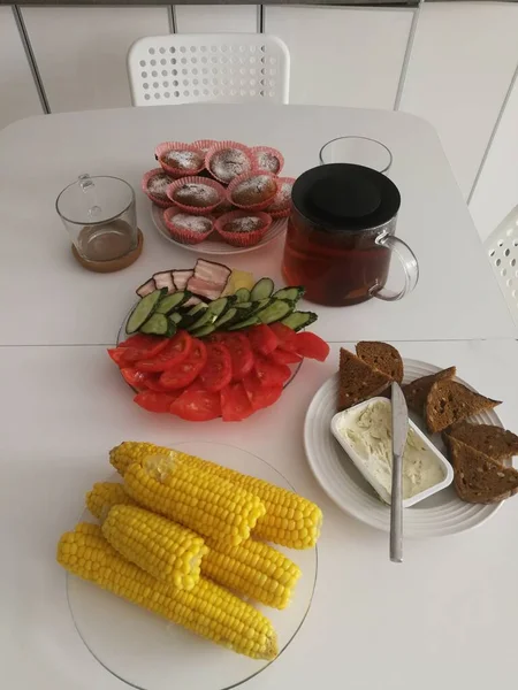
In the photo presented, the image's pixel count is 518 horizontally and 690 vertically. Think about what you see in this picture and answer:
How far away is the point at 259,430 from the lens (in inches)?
36.3

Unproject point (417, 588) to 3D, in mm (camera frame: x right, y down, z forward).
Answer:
(204, 314, 754)

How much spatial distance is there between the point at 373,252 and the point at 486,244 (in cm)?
72

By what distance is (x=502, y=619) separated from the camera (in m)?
0.73

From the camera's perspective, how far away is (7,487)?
850 millimetres

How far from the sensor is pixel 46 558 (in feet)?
2.55

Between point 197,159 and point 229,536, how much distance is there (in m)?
0.87

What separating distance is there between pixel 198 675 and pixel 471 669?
12.6 inches

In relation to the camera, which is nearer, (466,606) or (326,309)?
(466,606)

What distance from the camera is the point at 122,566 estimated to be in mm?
708

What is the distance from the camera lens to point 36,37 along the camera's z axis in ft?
6.30

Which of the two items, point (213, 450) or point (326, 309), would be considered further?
point (326, 309)

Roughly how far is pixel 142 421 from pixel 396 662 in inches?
19.4

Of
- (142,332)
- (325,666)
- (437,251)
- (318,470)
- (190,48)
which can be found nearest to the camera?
(325,666)

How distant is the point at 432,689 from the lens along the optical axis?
0.68 meters

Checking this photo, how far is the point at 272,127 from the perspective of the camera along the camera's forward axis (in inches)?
58.7

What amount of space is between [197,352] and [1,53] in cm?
160

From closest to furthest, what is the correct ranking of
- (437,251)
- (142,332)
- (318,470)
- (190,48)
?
(318,470) < (142,332) < (437,251) < (190,48)

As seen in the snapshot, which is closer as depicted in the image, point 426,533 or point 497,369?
point 426,533

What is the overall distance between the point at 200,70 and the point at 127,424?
3.99ft

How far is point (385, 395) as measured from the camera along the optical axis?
3.01 ft

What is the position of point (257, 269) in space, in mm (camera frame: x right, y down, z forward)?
(-3, -150, 1162)

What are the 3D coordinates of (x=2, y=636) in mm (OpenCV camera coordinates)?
(-311, 354, 710)
